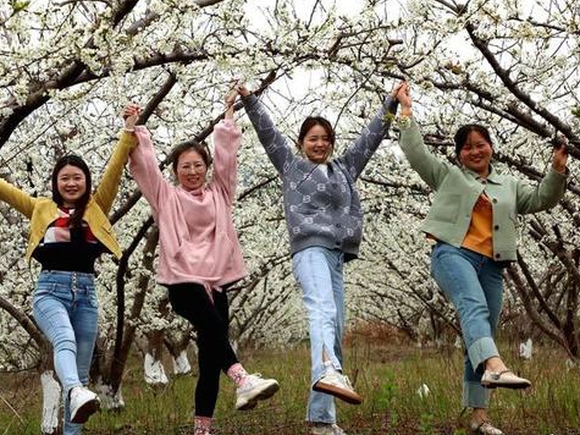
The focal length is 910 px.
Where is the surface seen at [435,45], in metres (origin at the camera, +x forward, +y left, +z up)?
(4.67, -0.74, 0.88)

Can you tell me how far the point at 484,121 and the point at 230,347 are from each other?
2.88 metres

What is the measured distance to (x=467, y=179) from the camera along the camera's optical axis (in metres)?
4.68

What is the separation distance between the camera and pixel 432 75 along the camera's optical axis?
522 cm

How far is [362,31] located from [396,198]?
5332mm

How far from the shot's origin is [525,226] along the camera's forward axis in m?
8.09

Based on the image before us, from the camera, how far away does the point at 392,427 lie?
526 centimetres

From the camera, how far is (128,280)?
10139mm

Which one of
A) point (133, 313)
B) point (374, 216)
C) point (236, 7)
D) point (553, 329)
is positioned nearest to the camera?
point (236, 7)

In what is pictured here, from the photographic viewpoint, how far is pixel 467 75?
16.3ft

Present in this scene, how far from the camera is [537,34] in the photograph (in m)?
4.37

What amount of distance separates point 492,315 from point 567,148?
3.12ft

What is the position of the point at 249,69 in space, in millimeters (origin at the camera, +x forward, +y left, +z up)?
(4097, 181, 666)

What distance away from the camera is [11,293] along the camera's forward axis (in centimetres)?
839

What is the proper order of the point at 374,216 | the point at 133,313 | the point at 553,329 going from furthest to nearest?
1. the point at 374,216
2. the point at 553,329
3. the point at 133,313

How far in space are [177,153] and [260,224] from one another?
285 inches

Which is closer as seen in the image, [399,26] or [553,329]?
[399,26]

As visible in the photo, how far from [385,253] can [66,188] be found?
10395 mm

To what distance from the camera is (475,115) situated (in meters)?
6.55

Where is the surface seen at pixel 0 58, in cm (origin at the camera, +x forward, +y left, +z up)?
(385, 122, 67)

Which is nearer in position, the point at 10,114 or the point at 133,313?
the point at 10,114

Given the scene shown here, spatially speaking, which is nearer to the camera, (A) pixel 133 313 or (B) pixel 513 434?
(B) pixel 513 434

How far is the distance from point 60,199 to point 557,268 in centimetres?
931
